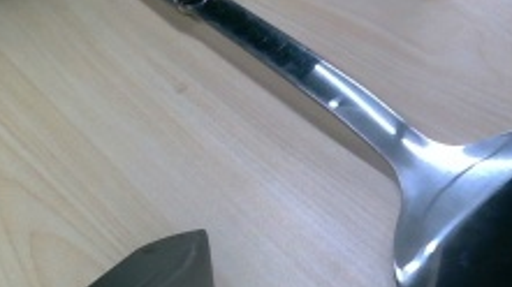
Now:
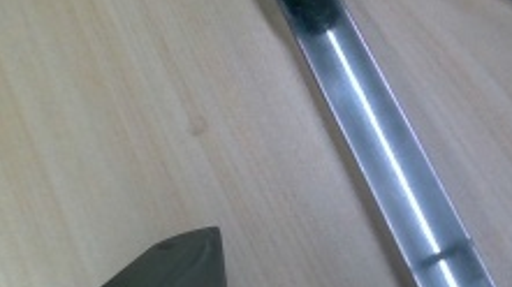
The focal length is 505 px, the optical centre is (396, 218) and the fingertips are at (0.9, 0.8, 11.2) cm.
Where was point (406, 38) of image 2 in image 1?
[297, 13]
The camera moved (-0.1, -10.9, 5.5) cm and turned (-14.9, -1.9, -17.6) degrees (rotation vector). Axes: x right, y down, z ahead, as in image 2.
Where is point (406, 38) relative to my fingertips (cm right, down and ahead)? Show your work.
Same point in image 1: (297, 13)
Lens distortion: small
Corrected for the turn = (297, 13) rotated by (14.9, 1.9, 17.6) degrees = (399, -182)
Disparity in y = -182 − 38 = -220 px
Pixels from centre = -182 − 218 = -400 px
Depth = (focal length × move down − pixels from centre × move ahead) / disparity = (505 × (-10.9) − (-400) × 5.5) / (-220) = (-5504.5 − (-2200)) / (-220) = -3304.5 / (-220) = 15.0 cm
Right of the camera = (x − centre x) × depth / focal length = (406 − 396) × 15.0 / 505 = 0.3 cm
Down from the camera = (y − centre y) × depth / focal length = (38 − 218) × 15.0 / 505 = -5.3 cm
Offset = (right, down, depth) − fingertips = (0.3, -5.3, 15.0) − (0.9, 0.8, 11.2) = (-0.6, -6.1, 3.8) cm
Would closing now pinch that exact spot? no
